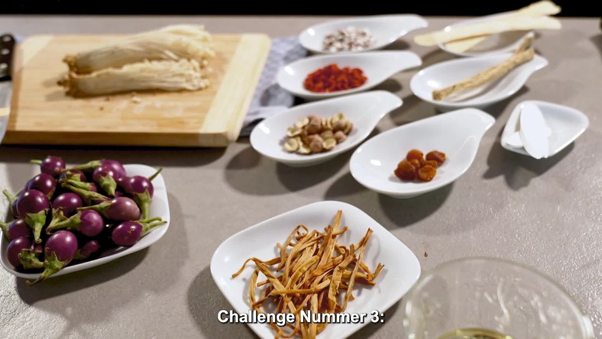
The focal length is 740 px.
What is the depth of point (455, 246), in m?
0.693
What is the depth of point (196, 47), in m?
0.953
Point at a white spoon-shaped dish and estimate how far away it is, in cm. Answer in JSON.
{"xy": [344, 105], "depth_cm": 85.4}
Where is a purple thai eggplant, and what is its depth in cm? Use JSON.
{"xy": [117, 209], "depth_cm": 68.5}
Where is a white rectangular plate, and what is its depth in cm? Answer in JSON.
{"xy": [319, 219], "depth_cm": 70.2}
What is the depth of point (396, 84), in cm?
93.3
